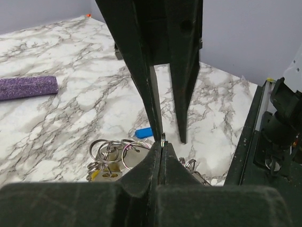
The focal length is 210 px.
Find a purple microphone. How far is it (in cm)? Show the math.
Position in the image: (26, 87)
Opposite edges: (27, 77), (29, 97)
Size in pixels = sqrt((29 - 27)^2 + (97 - 77)^2) = 20 px
Physical size ≈ 4.0 cm
Depth = focal length * physical size / size in pixels = 210 * 4.0 / 20 = 42.0 cm
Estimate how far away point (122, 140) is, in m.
0.39
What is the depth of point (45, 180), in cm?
30.8
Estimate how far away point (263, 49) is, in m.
0.66
